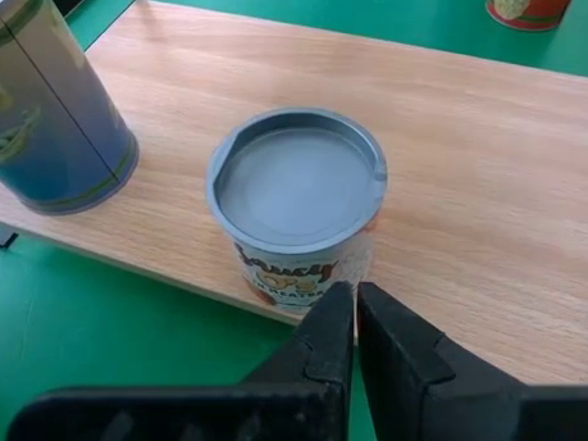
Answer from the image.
Find the distance between the taller can at [24, 101] and the camera.
(A) 26 millimetres (B) 49 millimetres (C) 167 millimetres (D) 90 millimetres
C
Find the distance between point [92, 30] and the camera.
(A) 241 millimetres (B) 154 millimetres (C) 378 millimetres
C
Find the distance between point [486, 98] and the camera.
(A) 158 millimetres (B) 236 millimetres
B
Find the distance between point [408, 17] and the camera.
(A) 357 millimetres (B) 723 millimetres (C) 1463 millimetres
A
Find the distance between point [511, 150] and the camera.
(A) 339 millimetres (B) 135 millimetres (C) 213 millimetres
C
